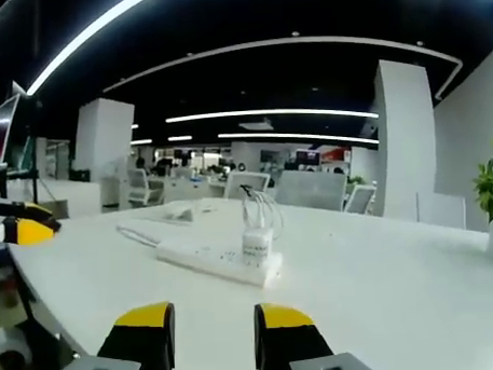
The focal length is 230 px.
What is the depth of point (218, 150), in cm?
481.3
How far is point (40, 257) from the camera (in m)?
0.322
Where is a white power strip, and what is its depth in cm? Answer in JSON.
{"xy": [222, 261], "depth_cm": 35.4}
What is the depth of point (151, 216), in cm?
77.1
